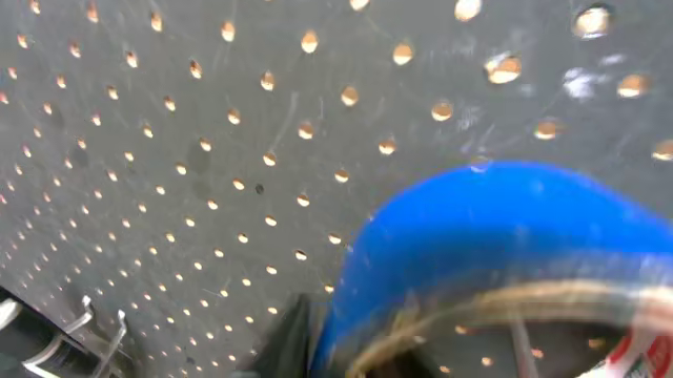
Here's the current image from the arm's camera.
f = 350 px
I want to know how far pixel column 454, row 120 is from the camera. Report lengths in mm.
99 mm

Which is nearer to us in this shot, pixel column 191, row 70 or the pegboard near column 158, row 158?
pixel column 191, row 70

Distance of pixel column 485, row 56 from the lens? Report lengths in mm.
89 mm

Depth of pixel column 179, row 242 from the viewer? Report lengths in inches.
6.5 in

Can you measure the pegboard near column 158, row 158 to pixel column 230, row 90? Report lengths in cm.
5.1 cm

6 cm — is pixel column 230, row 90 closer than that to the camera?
no

